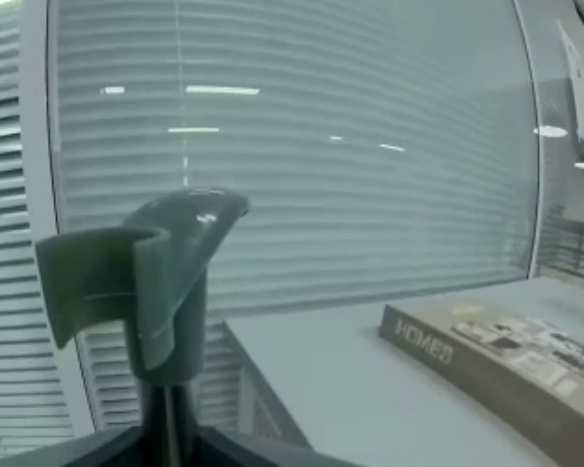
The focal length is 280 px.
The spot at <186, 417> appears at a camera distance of 0.069 meters.
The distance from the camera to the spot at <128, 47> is 0.279 meters.
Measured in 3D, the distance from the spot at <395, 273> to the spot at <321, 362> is 0.268 meters.
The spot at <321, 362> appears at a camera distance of 0.272 meters.
